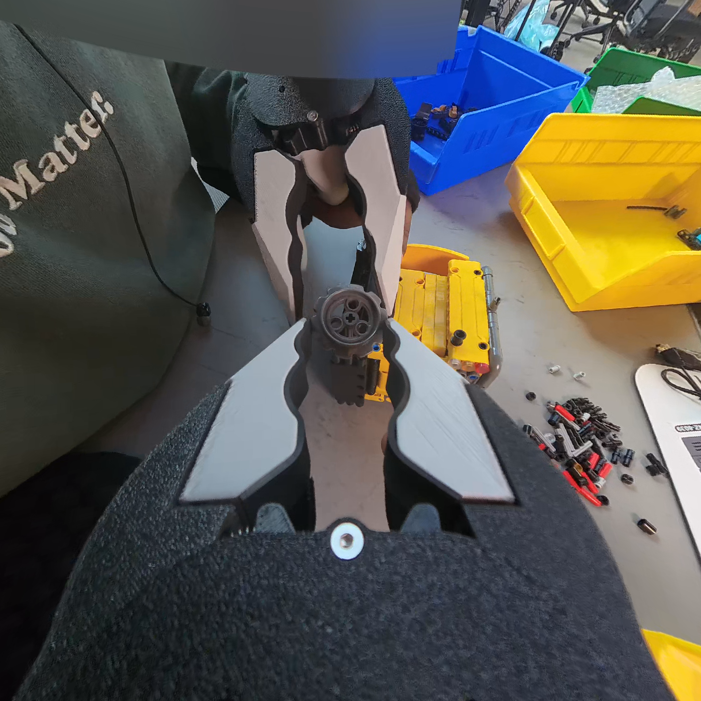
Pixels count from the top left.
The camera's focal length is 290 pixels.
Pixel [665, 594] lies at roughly 8.2 in from the camera.
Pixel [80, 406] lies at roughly 7.1 in from the camera.
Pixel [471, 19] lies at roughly 88.7 in from the camera.
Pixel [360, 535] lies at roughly 2.1 in from the camera.
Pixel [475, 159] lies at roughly 16.1 in from the camera.
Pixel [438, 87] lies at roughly 20.3 in from the camera.
